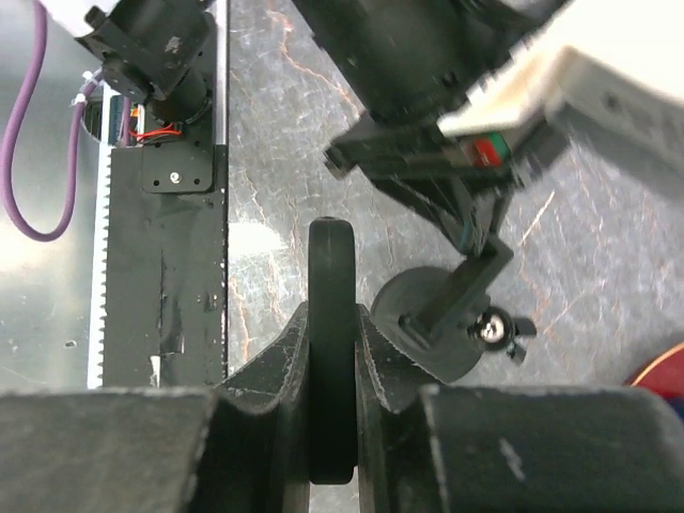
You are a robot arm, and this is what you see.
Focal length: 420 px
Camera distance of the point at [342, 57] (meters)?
0.14

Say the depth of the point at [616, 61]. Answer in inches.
3

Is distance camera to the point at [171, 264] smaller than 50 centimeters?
yes

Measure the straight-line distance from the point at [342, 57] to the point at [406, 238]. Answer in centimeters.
28

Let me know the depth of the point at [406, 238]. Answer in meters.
0.42

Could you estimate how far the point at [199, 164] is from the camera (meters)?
0.41

